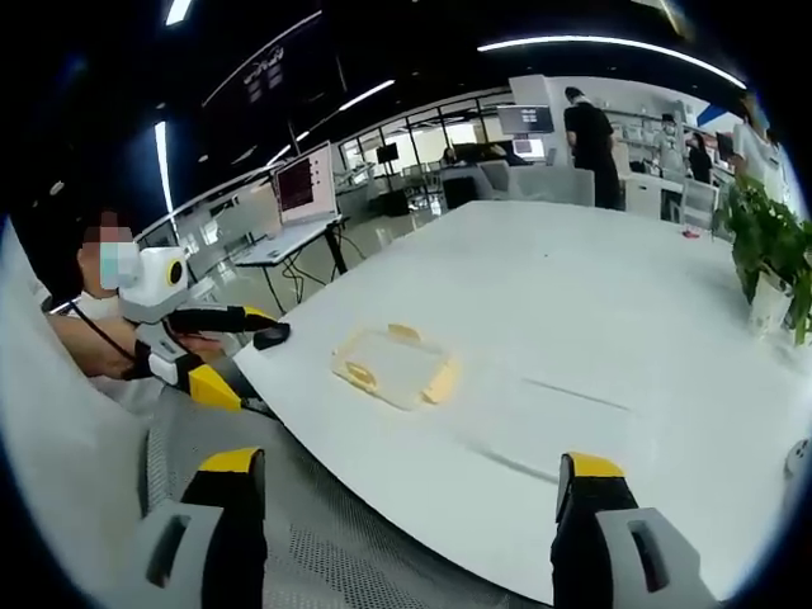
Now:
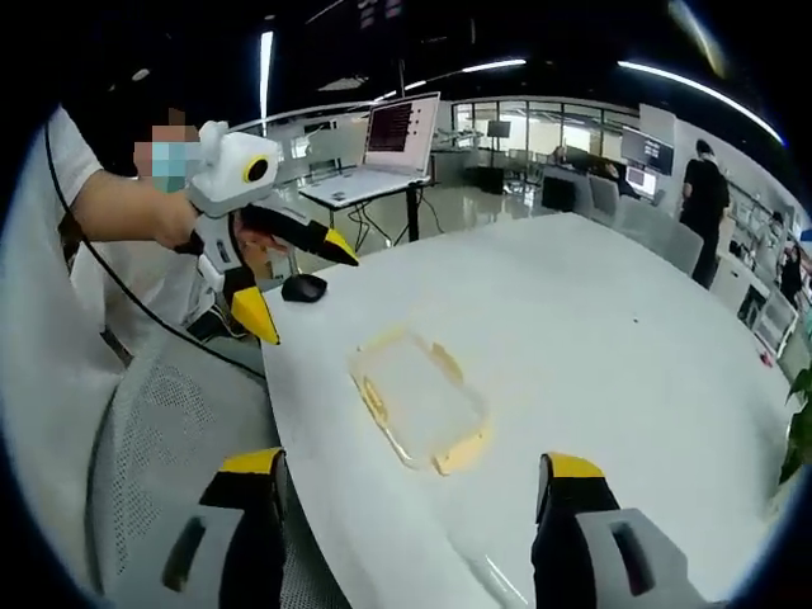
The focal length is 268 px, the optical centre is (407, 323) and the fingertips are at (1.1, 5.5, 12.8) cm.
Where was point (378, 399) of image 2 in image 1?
[365, 371]
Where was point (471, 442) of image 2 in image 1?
[444, 372]
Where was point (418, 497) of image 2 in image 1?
[423, 426]
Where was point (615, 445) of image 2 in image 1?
[566, 338]
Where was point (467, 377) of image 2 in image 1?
[423, 336]
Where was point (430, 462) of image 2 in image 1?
[421, 399]
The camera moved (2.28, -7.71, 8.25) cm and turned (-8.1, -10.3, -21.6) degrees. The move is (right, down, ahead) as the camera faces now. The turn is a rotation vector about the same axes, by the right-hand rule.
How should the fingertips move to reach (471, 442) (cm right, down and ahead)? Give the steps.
Same point in image 1: (444, 372)
Lens distortion: too large to triangulate
Depth by eye ≈ 24.0 cm
Right of the camera ≈ 6.2 cm
Down from the camera ≈ 11.7 cm
From the fingertips = (right, down, depth) - fingertips = (6.2, 11.7, 24.0) - (1.1, 5.5, 12.8) = (5.1, 6.2, 11.2) cm
Between the fingers? no
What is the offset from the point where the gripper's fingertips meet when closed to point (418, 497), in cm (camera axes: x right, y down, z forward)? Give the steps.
Same point in image 1: (423, 426)
Lens distortion: too large to triangulate
Depth by eye ≈ 20.8 cm
Right of the camera ≈ 0.9 cm
Down from the camera ≈ 16.0 cm
From the fingertips = (right, down, depth) - fingertips = (0.9, 16.0, 20.8) - (1.1, 5.5, 12.8) = (-0.2, 10.5, 8.0) cm
Between the fingers? no
